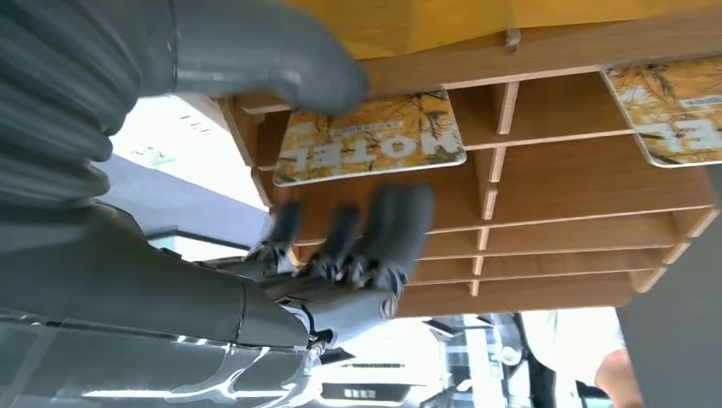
What's the difference between how far point 484,290 is and how far point 394,48 is from the camera (centimeters)? Answer in a sentence.
Depth difference is 10.7 centimeters.
At what distance from the camera does point 374,102 appear (centimeters)? Tell me briefly.
12.7 centimeters or so.
closer to camera: point 492,99 or point 571,270? Answer in a sentence.
Point 492,99 is nearer the lens.
Give an estimate of the distance between point 550,235 and point 374,102. Give it in centimeters. Tell me briefly.
Estimated: 13.0 centimeters.
What is the distance between point 394,48 and point 571,270, measured point to point (centimeters)? Tell me briefly.
Just about 16.6 centimeters.
I'd like the distance from the camera to point 550,235. Give it in centimeters. Tell me briefly.
19.6 centimeters, roughly.
